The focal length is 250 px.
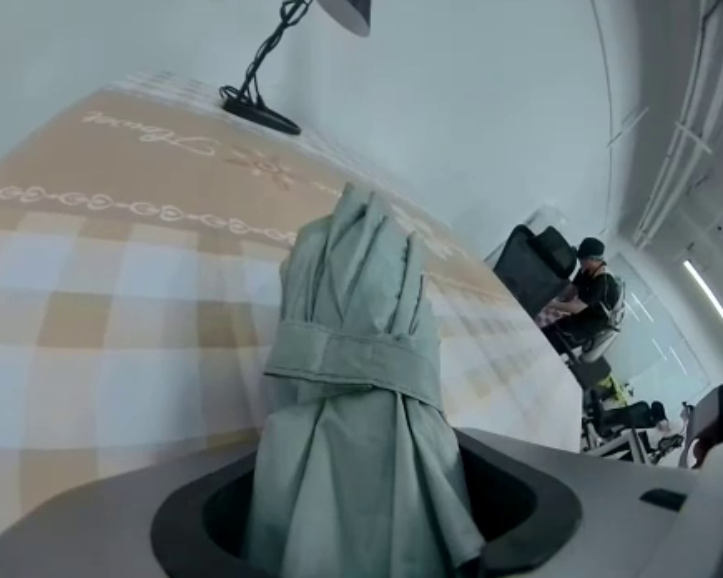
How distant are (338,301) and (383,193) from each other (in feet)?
1.787

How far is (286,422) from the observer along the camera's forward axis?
0.079m

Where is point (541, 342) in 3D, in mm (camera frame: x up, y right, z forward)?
(-131, 451, 538)

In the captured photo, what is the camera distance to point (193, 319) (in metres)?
0.115

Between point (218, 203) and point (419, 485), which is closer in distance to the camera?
point (419, 485)

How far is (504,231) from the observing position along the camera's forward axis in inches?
67.89

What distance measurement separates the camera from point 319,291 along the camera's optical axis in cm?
10.1

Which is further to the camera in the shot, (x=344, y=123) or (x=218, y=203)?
(x=344, y=123)

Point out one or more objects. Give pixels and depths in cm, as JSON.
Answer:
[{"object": "umbrella", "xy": [353, 376], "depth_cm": 8.6}]

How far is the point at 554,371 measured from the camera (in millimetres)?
452

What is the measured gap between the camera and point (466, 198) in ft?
4.288

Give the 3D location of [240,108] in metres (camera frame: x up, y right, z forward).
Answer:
(0.347, -0.232, 0.404)

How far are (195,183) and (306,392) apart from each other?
0.695ft

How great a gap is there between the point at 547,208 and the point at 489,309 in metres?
1.824

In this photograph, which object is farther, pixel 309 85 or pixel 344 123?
pixel 344 123

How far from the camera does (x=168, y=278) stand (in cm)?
12.2

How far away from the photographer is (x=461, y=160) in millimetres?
1093

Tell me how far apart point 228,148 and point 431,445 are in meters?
0.368
